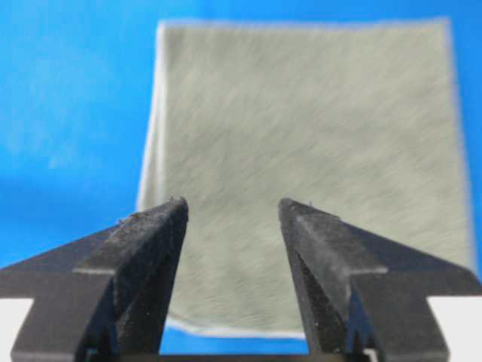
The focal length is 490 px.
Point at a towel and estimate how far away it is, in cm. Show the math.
Position in the image: (301, 136)
Endpoints: (140, 182), (465, 178)
Size in the image = sqrt((465 - 140)**2 + (182 - 178)**2) = 325 px
Actual size ~ 24.8 cm
Depth = focal length * actual size / size in the image = 490 * 24.8 / 325 = 37.4 cm
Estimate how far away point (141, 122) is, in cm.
39.1
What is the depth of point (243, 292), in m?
0.34
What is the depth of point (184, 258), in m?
0.35
